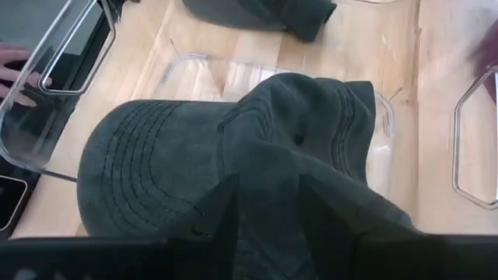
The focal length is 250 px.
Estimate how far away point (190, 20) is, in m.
0.285
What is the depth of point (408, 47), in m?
0.255
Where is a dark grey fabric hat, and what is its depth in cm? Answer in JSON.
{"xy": [298, 16], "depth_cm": 24.4}
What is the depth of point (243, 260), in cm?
10.4
